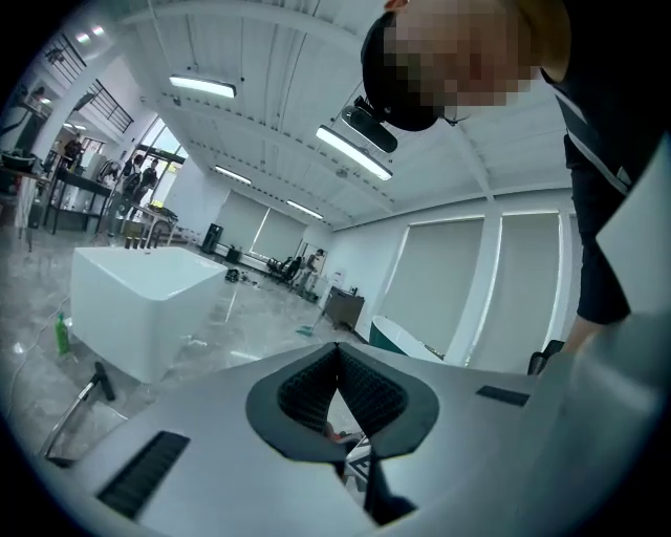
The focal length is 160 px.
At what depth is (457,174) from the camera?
1755 millimetres

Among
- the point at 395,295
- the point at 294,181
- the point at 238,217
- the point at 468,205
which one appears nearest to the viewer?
the point at 468,205

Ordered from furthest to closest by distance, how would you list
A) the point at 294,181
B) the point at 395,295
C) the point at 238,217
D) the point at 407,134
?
the point at 238,217, the point at 294,181, the point at 395,295, the point at 407,134

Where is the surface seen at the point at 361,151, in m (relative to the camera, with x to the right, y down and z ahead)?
(0.354, -1.525, 1.817)

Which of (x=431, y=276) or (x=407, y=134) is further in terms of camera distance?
(x=431, y=276)

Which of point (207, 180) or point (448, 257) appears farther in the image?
point (207, 180)

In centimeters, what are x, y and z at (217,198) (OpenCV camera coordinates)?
(-391.7, -228.1, 438.5)

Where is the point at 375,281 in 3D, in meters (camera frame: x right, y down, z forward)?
(0.892, 0.323, 3.341)

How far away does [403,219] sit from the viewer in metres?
3.30

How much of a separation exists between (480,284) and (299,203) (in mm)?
4835

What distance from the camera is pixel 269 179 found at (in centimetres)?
405.6

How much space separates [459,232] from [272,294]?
4177mm

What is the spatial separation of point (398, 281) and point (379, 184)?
1956mm

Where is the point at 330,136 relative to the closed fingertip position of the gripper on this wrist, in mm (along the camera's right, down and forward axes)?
(-54, -1716, 1589)

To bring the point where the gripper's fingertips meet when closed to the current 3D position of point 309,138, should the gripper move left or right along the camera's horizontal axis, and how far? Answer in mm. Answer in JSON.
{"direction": "left", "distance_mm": 422}

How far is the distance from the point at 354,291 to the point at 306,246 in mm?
2472

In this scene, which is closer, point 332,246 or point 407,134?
point 407,134

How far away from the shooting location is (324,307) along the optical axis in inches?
145.83

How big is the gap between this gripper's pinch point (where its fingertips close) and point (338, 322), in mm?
3262

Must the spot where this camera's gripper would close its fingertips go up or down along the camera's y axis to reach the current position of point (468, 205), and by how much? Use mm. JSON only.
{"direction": "up", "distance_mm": 1052}

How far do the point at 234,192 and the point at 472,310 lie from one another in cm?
644.9

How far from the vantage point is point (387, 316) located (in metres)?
2.88

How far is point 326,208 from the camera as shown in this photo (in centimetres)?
474.7

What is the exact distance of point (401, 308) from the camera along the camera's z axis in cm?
269.1

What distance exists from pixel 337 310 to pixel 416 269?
1.79 metres

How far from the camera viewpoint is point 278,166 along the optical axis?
11.159 ft

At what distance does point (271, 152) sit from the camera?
2.91 m
